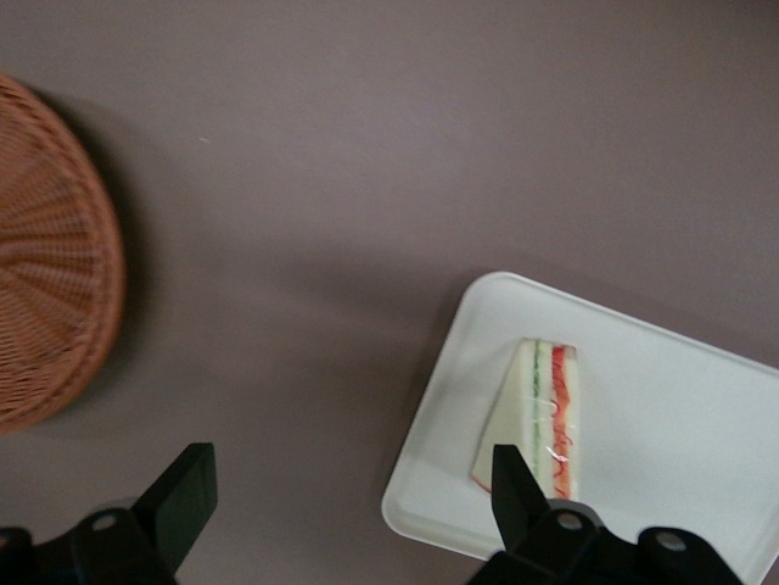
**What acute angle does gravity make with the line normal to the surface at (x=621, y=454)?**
around 0 degrees

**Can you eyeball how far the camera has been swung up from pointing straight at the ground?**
around 12 degrees

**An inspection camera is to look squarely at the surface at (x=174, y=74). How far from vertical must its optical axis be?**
around 0 degrees

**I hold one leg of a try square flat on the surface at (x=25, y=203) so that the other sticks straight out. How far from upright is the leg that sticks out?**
around 4 degrees

